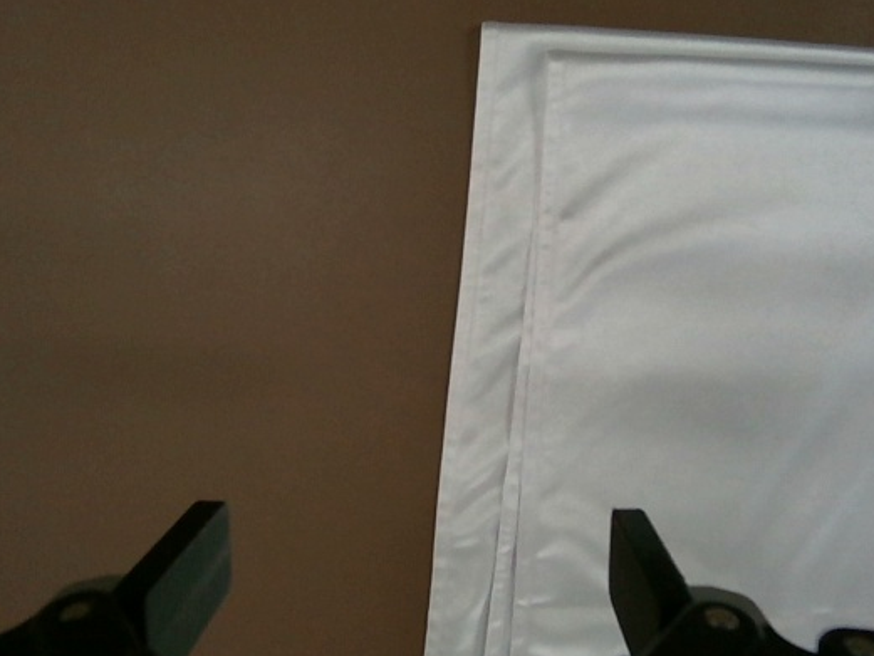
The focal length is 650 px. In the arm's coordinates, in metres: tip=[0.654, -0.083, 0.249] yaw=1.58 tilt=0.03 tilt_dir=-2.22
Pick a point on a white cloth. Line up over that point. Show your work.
White cloth: at (742, 348)
Going straight down, the gripper lands at: (456, 363)
Offset right in the picture ~ 0.181 m
Offset up in the picture ~ 0.006 m
Picture right, in the arm's axes = (cos(yaw), sin(yaw)) = (cos(1.58), sin(1.58)) = (-0.009, 1.000)
Picture up, in the arm's axes = (-sin(yaw), cos(yaw)) = (-1.000, -0.009)
Move = offset right * picture right + offset up * picture up = 0.181 * (-0.009, 1.000) + 0.006 * (-1.000, -0.009) = (-0.008, 0.181) m
Goal = tip + move = (0.654, -0.083) + (-0.008, 0.181) = (0.646, 0.098) m
Length of the move = sqrt((-0.008)**2 + 0.181**2) = 0.181 m
Lined up already (within 0.02 m)? 0.181 >= 0.02, so no
